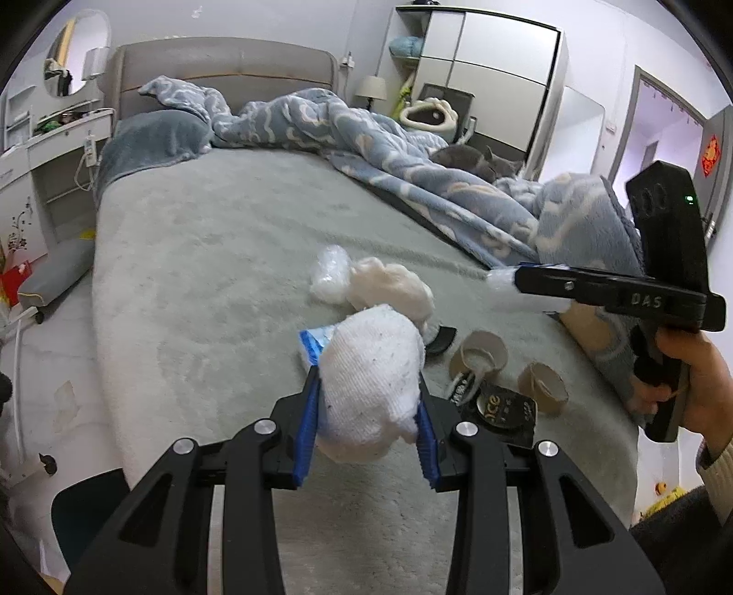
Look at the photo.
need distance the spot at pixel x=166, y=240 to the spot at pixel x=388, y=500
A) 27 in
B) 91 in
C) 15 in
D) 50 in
C) 15 in
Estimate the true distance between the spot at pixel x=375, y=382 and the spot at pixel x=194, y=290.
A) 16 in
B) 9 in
B) 9 in
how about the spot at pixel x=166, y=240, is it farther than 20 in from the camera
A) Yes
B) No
B) No
